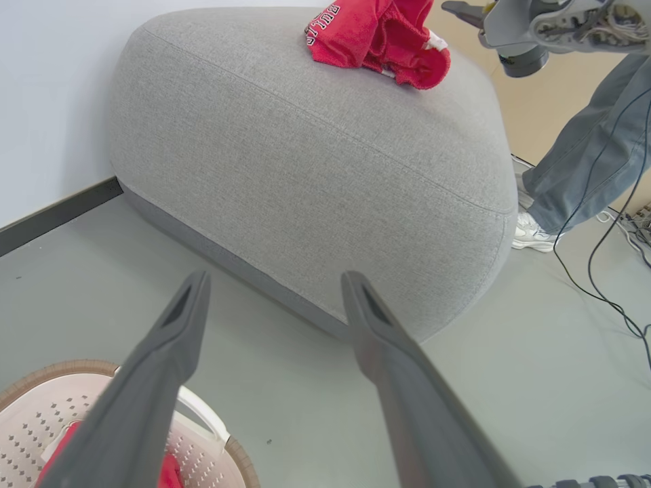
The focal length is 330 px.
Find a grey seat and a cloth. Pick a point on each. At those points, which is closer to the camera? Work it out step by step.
Grey seat: at (320, 171), depth ≈ 36.0 cm
Cloth: at (555, 180), depth ≈ 95.9 cm
Depths: 36.0 < 95.9
Closer: grey seat
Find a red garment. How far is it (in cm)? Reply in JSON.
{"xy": [365, 32], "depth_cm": 36.4}
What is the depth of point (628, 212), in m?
1.52
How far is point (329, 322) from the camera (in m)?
0.49
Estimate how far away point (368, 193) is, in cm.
35.1
